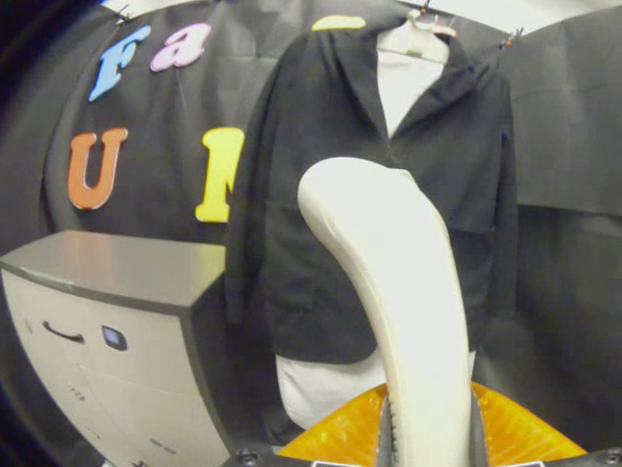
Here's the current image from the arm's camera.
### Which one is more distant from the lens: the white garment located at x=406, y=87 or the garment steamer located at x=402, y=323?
the white garment

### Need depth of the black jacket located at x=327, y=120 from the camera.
about 41.1 cm

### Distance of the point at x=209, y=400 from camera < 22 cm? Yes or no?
no

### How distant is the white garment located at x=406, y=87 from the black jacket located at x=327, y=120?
about 13.9 cm

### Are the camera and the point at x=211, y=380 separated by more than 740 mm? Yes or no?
no

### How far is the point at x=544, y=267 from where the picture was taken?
about 58.0 cm

